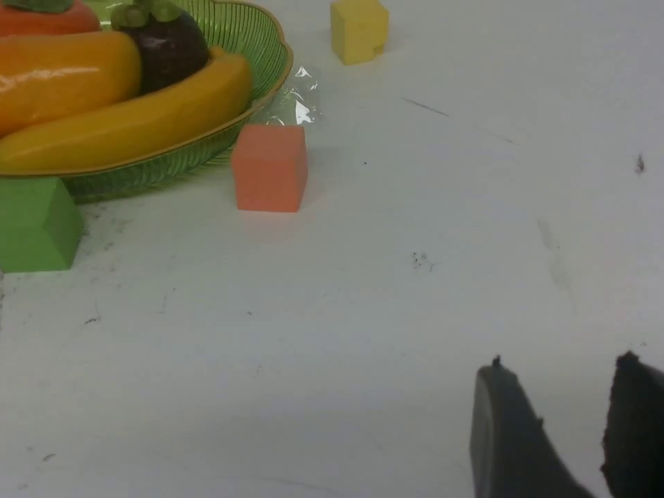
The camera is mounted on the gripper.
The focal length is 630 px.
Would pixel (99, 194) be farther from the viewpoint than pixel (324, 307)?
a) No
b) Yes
b)
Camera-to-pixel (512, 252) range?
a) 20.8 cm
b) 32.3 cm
b)
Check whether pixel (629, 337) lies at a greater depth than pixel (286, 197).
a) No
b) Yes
a)
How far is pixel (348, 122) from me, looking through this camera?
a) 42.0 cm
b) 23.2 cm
a)
